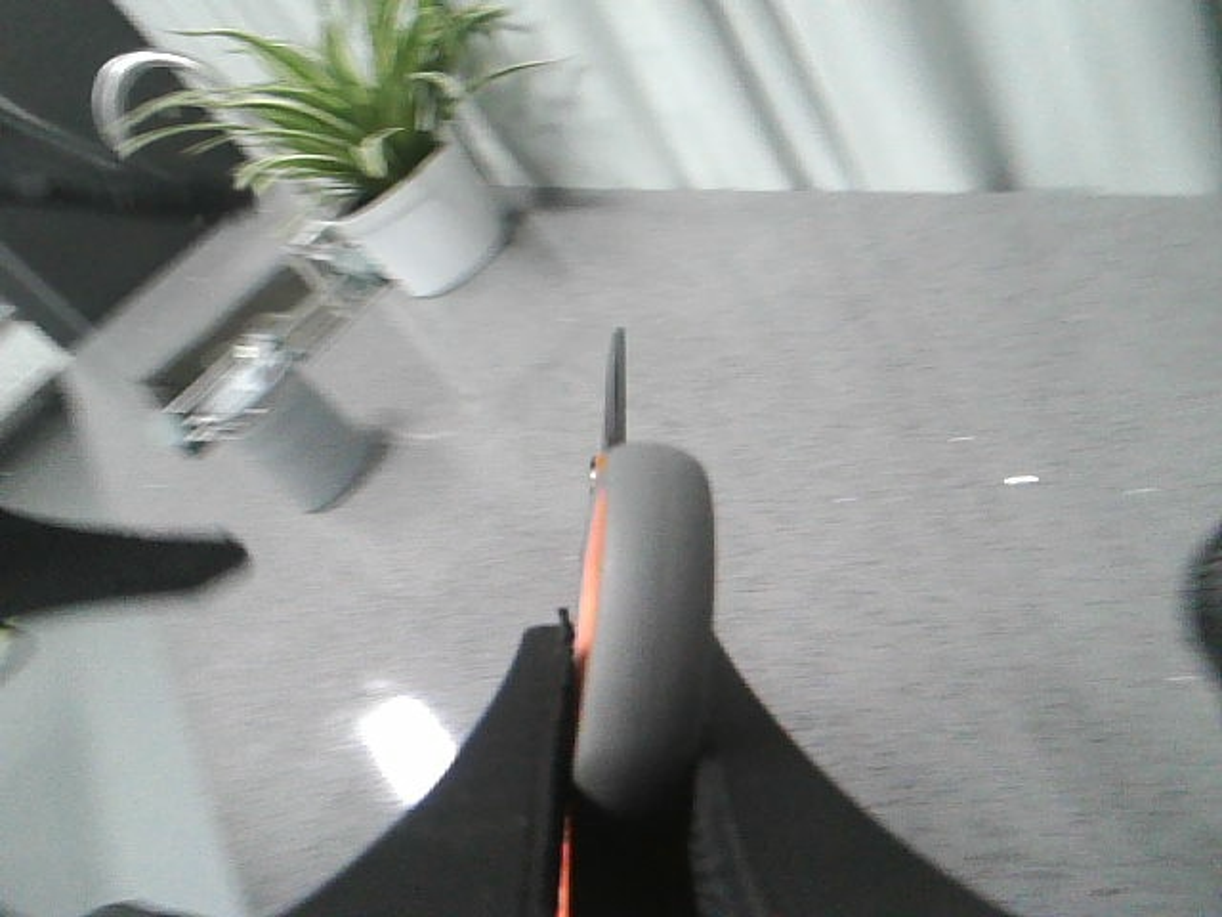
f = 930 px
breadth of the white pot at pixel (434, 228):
158 mm
